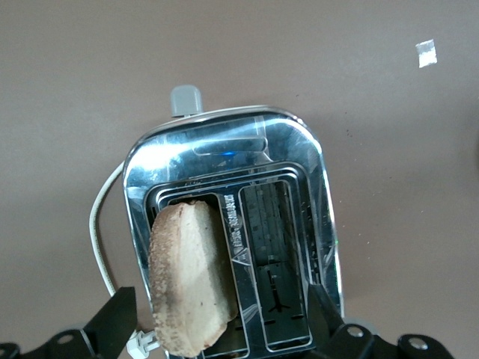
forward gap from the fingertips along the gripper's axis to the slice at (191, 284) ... 2.0 cm
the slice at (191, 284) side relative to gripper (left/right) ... left
